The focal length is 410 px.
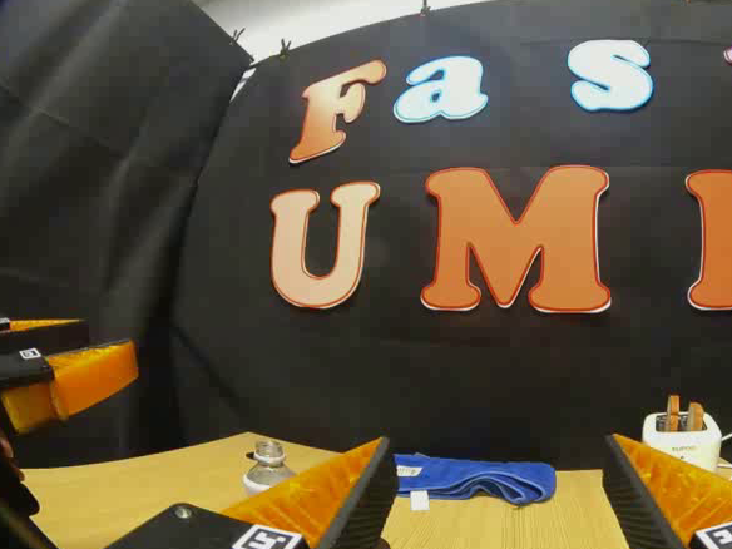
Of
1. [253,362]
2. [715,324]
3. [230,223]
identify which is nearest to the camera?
[715,324]

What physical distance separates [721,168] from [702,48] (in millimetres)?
408

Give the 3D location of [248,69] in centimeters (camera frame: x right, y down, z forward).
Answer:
(-49.8, -82.1, 126.1)

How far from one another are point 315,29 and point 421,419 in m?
1.435

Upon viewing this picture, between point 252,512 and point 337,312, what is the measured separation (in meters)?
0.769

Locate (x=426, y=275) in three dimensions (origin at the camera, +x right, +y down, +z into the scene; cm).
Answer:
(12.0, 0.2, 78.5)

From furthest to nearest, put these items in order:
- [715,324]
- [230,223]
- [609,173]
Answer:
[230,223], [609,173], [715,324]

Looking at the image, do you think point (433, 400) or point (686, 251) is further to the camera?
point (433, 400)

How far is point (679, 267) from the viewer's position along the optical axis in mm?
535

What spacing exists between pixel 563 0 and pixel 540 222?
768mm

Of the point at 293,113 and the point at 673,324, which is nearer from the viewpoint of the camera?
the point at 673,324

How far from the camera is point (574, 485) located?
57.2 centimetres

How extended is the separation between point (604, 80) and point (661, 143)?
22.0 centimetres

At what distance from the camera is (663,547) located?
54mm

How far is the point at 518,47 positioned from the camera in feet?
2.558

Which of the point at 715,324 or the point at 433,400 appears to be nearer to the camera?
the point at 715,324

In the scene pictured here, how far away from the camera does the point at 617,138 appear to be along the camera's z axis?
0.624 meters

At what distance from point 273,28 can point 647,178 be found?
5.002 feet

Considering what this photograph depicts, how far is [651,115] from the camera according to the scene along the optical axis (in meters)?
0.591

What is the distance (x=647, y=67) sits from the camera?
0.610 m

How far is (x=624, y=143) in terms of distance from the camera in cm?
61.4

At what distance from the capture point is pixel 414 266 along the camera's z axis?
799 millimetres

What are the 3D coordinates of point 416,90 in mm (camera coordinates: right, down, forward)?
(95, -507, 882)
